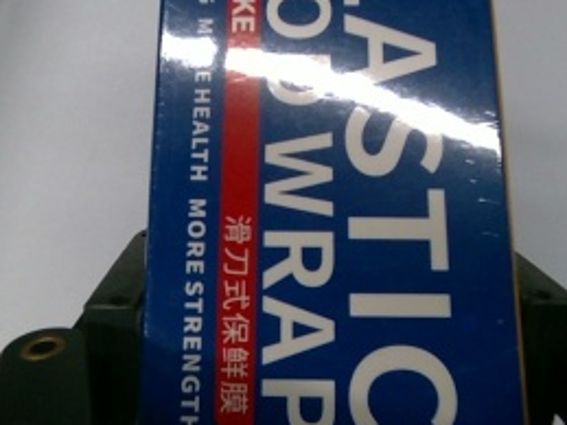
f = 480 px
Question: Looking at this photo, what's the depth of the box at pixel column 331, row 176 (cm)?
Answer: About 7.1 centimeters from the camera.

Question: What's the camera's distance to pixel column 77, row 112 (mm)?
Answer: Roughly 258 millimeters.

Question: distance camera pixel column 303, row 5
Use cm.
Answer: That's 7.6 centimeters.

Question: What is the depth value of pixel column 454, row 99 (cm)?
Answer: Roughly 7.3 centimeters from the viewpoint.

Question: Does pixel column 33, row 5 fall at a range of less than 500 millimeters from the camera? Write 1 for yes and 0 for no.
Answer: 1

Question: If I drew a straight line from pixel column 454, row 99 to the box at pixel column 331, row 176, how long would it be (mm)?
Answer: The distance is about 22 millimeters.

